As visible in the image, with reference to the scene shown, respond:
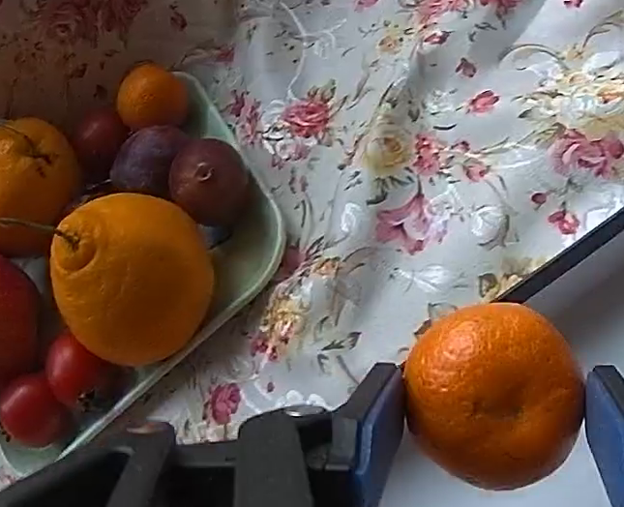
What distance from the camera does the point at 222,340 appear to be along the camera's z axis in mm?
300

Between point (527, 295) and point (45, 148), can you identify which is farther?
point (45, 148)

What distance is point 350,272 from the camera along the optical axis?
0.272 m

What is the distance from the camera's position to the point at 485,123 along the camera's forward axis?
272 mm

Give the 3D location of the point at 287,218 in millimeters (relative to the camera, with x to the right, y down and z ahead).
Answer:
(-10, -15, 308)

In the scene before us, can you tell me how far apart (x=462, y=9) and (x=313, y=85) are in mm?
78

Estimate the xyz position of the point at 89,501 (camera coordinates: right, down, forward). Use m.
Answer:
(-0.029, 0.030, 0.083)

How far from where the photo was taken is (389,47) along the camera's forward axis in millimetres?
318

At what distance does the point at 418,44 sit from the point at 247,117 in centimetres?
9.2

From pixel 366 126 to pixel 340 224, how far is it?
5.2 cm

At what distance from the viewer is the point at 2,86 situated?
337mm

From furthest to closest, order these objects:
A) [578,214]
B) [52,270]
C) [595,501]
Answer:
[52,270] > [578,214] > [595,501]

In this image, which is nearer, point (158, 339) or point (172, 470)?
point (172, 470)

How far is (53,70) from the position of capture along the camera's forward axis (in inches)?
13.62

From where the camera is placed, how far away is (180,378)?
30.3 centimetres

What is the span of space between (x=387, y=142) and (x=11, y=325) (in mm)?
186

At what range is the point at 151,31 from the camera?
13.89 inches

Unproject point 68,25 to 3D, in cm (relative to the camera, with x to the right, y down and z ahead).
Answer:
(-12.7, -10.8, 33.5)

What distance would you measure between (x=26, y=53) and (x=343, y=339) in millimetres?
213

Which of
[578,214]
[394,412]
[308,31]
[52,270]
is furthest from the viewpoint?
[308,31]

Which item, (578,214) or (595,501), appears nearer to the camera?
(595,501)

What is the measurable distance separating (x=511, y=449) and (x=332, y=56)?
0.810 ft

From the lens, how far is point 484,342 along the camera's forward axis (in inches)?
5.04
